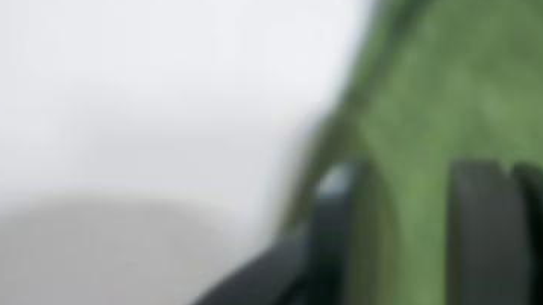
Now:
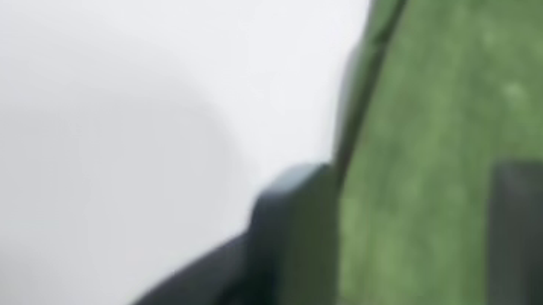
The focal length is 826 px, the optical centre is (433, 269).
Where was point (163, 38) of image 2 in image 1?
[96, 85]
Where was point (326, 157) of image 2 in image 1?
[276, 241]
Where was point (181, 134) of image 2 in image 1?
[101, 199]
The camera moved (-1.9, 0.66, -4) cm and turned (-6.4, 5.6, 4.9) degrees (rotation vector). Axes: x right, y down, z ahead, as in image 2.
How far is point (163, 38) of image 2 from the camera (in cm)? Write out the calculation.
In image 1: (96, 85)
Lens distortion: small
Without the rotation = (96, 85) rotated by (6.4, -5.6, -4.9) degrees = (-35, 10)
Parallax in x = -35 - 163 = -198 px
Pixels from centre = -35 - 433 = -468 px
Depth = (focal length * move right - pixels from centre * move ahead) / parallax = (826 * (-1.9) - (-468) * (-4)) / (-198) = (-1569.4 - 1872) / (-198) = -3441.4 / (-198) = 17.4 cm
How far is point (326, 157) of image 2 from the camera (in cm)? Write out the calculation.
In image 1: (276, 241)
Lens distortion: small
Without the rotation = (276, 241) rotated by (6.4, -5.6, -4.9) degrees = (183, 164)
Parallax in x = 183 - 326 = -143 px
Pixels from centre = 183 - 433 = -250 px
Depth = (focal length * move right - pixels from centre * move ahead) / parallax = (826 * (-1.9) - (-250) * (-4)) / (-143) = (-1569.4 - 1000) / (-143) = -2569.4 / (-143) = 18.0 cm
